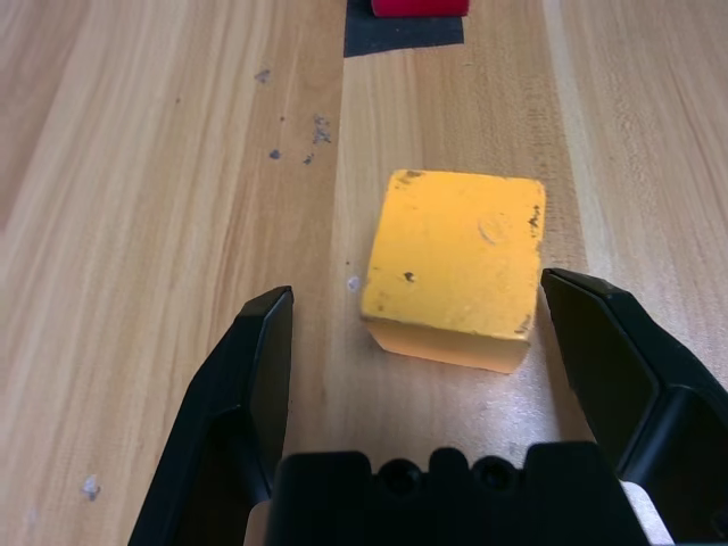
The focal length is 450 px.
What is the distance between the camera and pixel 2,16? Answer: 24.6 cm
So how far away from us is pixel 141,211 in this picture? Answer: 17.9 cm
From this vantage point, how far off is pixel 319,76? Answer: 19.1 cm
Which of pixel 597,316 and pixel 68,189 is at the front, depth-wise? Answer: Pixel 597,316
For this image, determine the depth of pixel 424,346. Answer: 11.3 cm
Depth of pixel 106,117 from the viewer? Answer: 20.3 cm
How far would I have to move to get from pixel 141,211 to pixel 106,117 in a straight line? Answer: 5.9 cm
